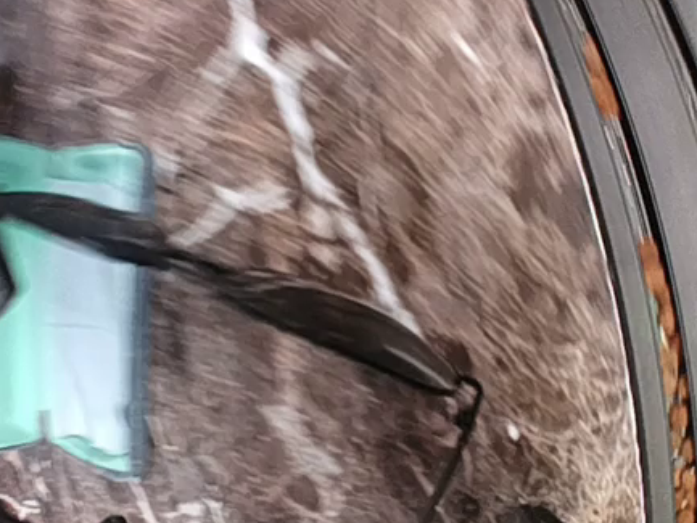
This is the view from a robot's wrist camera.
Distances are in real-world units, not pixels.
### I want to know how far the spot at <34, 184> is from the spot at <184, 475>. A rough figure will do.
16 cm

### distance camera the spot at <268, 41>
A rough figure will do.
21 cm

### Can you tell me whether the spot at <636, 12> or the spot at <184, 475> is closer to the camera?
the spot at <636, 12>

